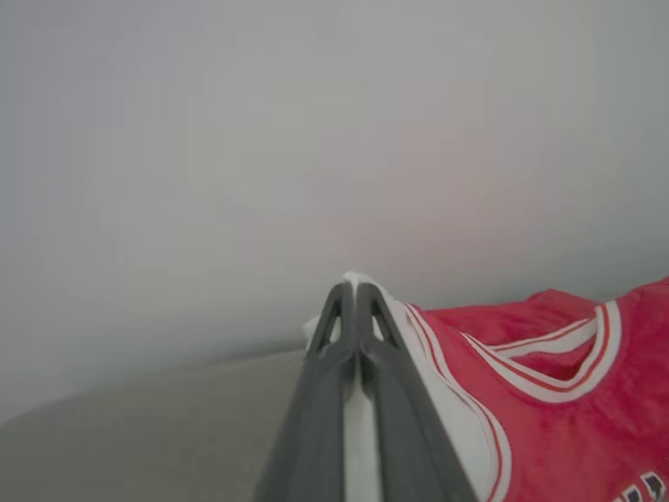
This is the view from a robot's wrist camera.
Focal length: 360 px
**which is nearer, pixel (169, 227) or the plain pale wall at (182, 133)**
plain pale wall at (182, 133)

